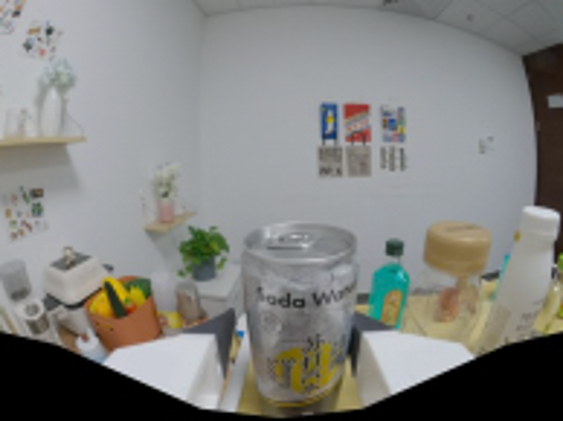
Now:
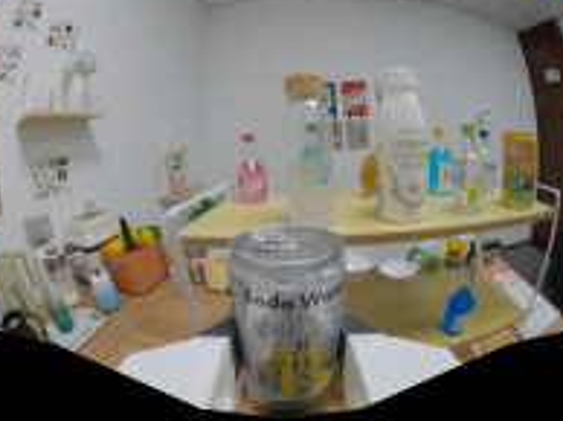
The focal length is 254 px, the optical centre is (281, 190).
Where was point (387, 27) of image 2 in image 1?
[394, 47]
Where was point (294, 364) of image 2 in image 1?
moved
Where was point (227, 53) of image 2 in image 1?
[224, 66]
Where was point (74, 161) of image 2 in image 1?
[49, 193]
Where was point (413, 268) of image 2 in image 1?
hidden
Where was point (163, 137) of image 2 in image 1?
[151, 160]
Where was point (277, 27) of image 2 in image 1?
[278, 41]
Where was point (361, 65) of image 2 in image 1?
[365, 87]
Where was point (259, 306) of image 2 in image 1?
moved
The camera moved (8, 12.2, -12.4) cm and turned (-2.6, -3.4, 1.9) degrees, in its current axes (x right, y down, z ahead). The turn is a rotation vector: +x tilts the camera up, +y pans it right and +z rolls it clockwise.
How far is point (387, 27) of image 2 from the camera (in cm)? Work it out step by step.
Match in image 1: (394, 47)
Lens distortion: too large to triangulate
Estimated depth: about 172.5 cm
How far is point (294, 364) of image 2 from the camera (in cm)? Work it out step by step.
Match in image 1: it moved, so can't triangulate
Estimated depth: about 9.1 cm
